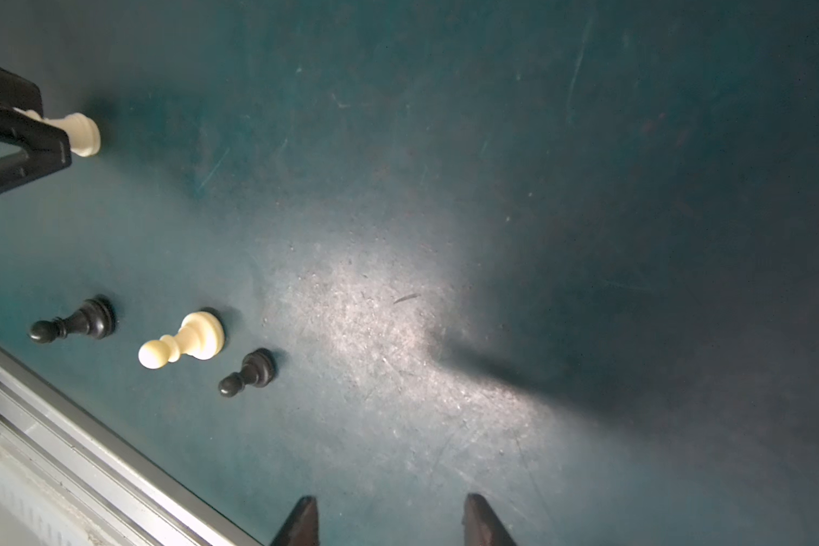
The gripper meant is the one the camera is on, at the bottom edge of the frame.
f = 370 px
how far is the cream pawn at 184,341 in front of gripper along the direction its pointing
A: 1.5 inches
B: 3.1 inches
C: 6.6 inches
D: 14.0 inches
B: 3.1 inches
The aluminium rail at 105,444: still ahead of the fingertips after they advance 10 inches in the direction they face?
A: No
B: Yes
A: No
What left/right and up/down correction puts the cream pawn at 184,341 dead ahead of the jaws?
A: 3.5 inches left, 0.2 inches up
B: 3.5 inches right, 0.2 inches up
A: 3.5 inches left, 0.2 inches up
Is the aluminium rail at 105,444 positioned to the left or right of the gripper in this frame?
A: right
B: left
B: left
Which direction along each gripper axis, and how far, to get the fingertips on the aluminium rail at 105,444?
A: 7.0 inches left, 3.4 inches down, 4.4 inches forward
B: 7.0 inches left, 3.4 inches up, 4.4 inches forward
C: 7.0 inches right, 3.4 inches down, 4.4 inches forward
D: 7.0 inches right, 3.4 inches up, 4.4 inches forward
A: 7.0 inches left, 3.4 inches down, 4.4 inches forward
